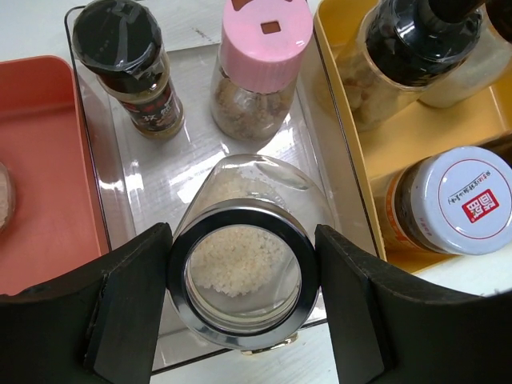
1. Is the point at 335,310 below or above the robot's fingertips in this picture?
below
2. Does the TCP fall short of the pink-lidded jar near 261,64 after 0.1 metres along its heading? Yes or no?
no
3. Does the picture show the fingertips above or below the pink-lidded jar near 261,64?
below
